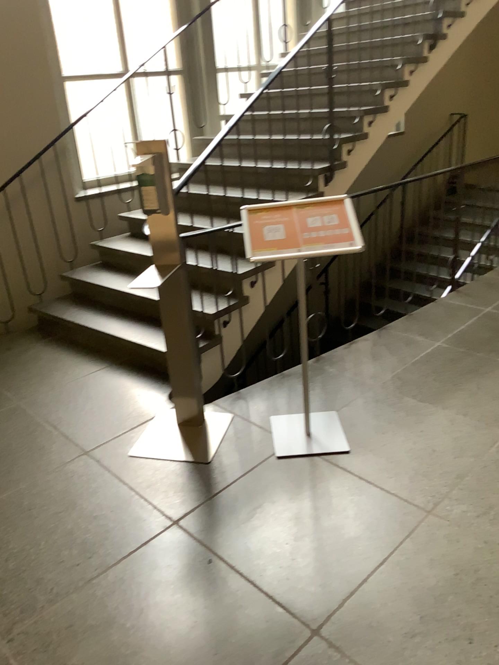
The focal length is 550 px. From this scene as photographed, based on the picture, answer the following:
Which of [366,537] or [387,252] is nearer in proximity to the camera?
[366,537]

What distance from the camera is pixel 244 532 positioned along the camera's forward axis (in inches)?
80.1

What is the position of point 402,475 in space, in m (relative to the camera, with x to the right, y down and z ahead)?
(0.64, 0.62, 2.28)

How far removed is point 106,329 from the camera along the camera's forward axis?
3.53 meters

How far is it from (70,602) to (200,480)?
0.70 m

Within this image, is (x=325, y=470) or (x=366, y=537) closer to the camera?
(x=366, y=537)

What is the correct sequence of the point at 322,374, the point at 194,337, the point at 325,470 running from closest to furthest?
1. the point at 325,470
2. the point at 194,337
3. the point at 322,374

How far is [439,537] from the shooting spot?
1945 millimetres

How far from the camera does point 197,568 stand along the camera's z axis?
189 centimetres

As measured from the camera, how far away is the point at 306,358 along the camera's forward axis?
3260mm

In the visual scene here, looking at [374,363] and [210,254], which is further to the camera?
[210,254]

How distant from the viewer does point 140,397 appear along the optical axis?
9.99 ft

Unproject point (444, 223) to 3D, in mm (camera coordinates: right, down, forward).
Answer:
(1403, -729, 3941)

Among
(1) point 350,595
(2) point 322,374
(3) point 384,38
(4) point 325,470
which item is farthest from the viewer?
(3) point 384,38

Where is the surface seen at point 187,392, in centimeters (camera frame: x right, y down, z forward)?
(-29, 32, 261)

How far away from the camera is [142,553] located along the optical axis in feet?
6.47

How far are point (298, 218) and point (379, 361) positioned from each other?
1324 mm

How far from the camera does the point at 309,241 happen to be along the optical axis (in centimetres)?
216

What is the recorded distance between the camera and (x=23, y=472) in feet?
8.09

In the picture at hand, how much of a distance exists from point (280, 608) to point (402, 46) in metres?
4.11

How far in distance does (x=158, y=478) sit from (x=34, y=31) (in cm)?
344

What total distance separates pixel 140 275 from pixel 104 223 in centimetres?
115

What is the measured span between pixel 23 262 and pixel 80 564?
2858mm
